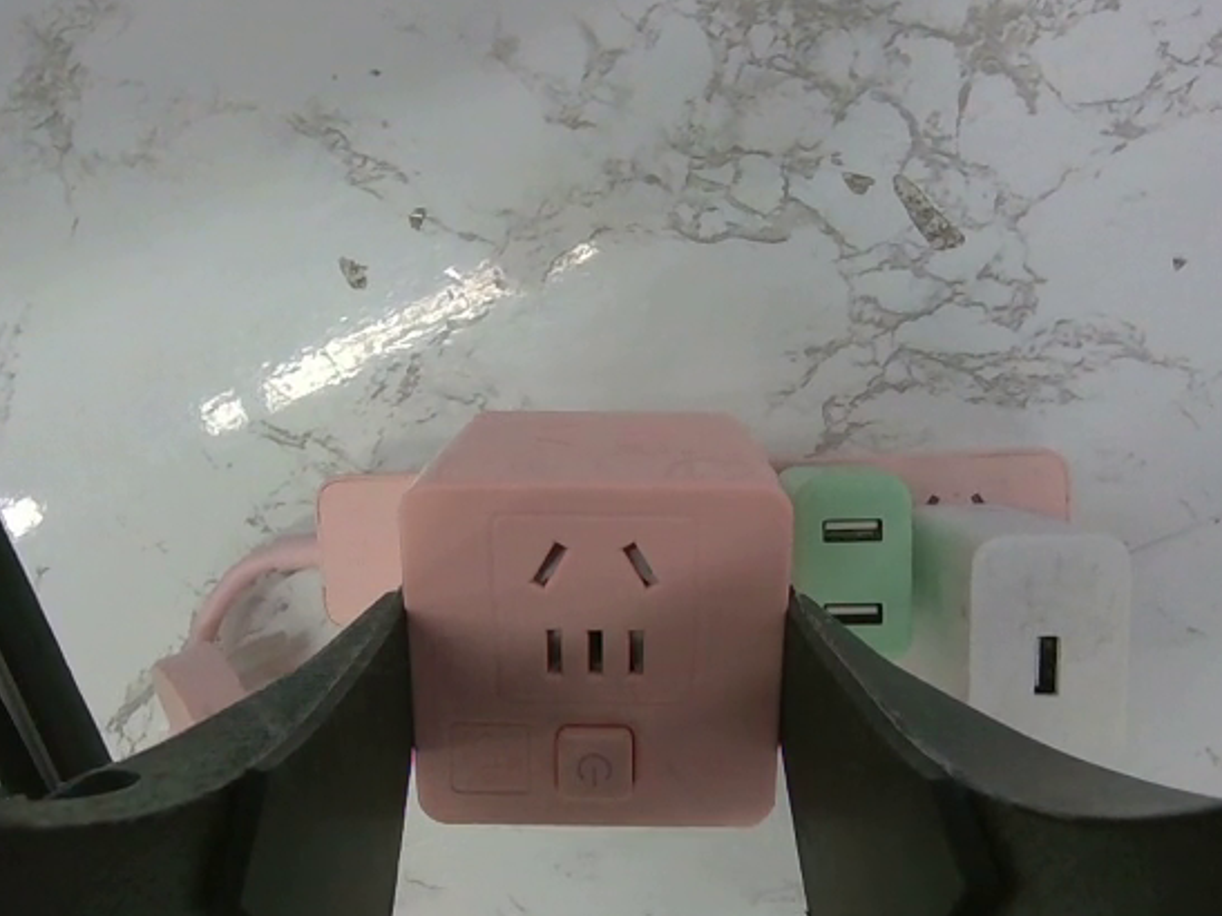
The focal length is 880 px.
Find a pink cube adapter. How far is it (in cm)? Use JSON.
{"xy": [590, 617], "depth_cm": 13.5}
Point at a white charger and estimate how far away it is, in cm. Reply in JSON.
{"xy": [1030, 628], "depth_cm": 17.4}
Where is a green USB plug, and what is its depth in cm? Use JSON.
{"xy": [852, 561], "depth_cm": 18.5}
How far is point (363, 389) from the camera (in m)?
0.264
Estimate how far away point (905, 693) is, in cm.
10.0
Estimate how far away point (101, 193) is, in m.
0.266
